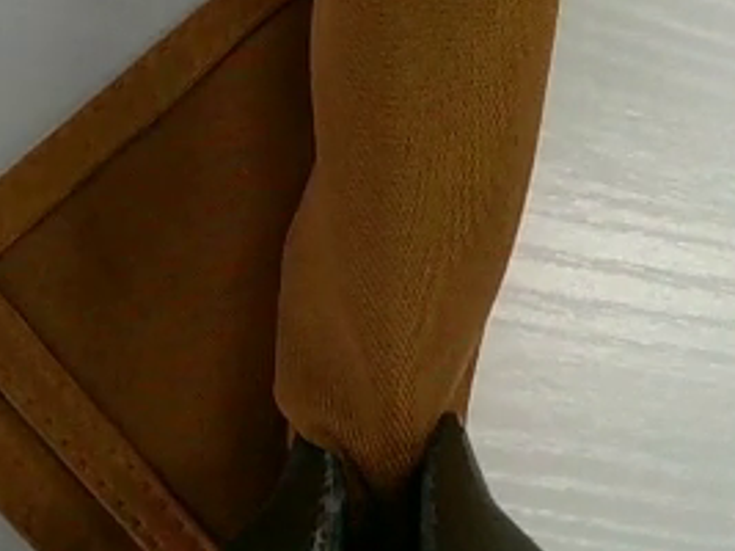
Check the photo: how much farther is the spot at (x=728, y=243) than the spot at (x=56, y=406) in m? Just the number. 0.023
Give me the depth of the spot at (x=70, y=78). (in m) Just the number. 0.156
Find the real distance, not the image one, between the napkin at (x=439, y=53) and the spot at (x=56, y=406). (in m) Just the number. 0.070
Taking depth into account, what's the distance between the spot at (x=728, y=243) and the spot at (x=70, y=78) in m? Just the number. 0.104
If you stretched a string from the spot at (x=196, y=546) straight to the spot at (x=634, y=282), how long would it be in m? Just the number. 0.078
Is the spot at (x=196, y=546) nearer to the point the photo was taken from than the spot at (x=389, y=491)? no
